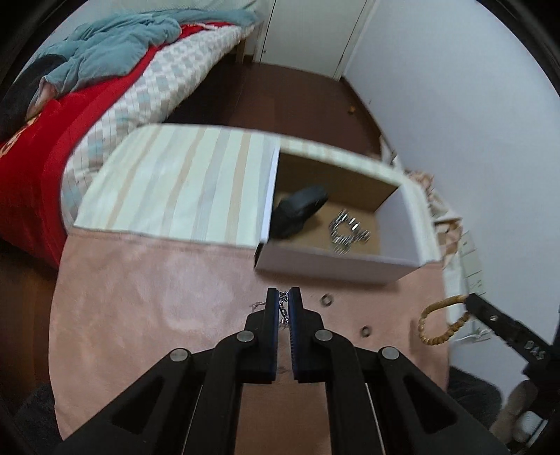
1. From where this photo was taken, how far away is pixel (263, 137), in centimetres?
Around 34.0 centimetres
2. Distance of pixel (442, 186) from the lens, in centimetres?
Around 78.4 centimetres
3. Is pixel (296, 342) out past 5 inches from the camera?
No
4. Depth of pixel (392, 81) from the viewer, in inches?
Around 41.7 inches
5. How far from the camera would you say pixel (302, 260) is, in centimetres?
Around 19.7 centimetres
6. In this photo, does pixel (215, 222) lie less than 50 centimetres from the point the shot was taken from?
Yes
